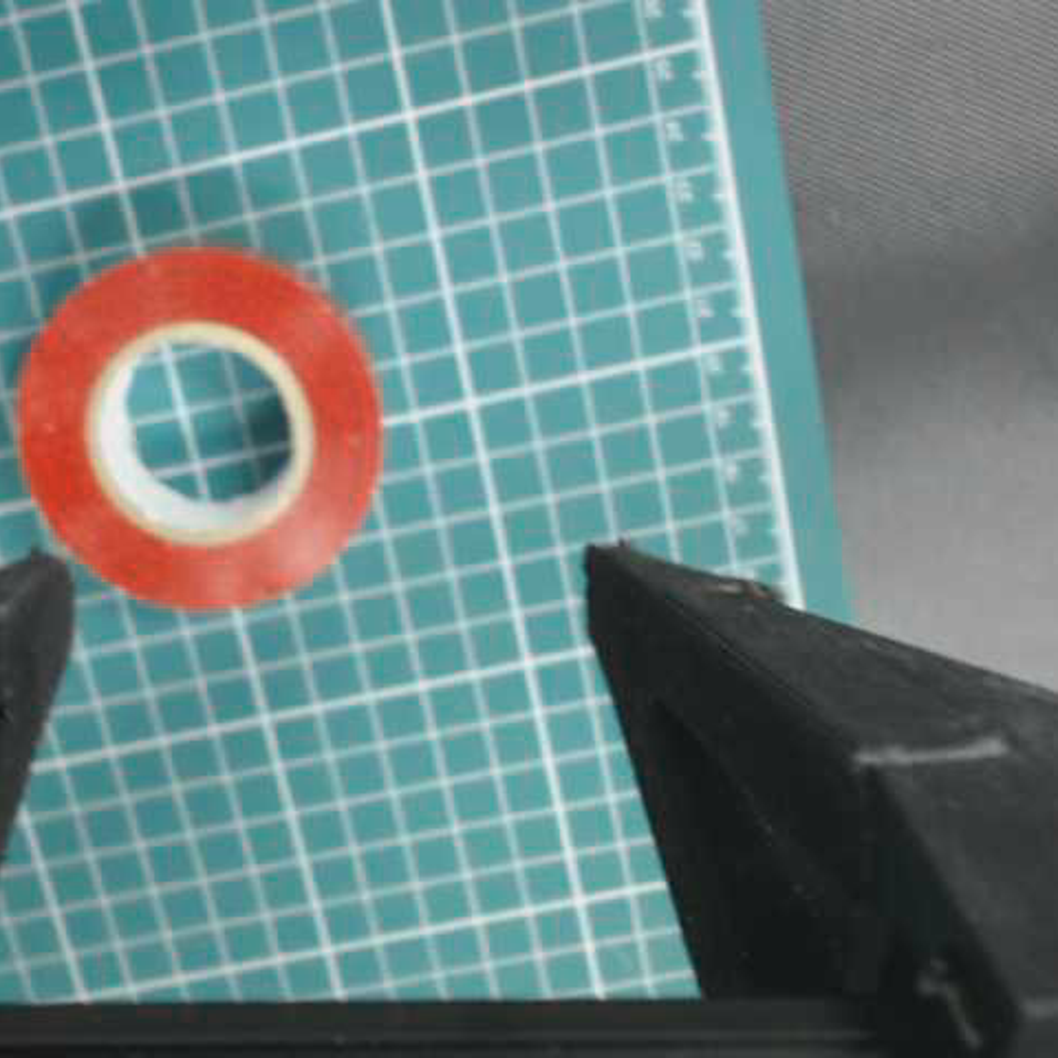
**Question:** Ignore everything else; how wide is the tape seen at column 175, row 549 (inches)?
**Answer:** 2.5 in

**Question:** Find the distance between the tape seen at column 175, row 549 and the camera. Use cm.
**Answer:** 25.2 cm

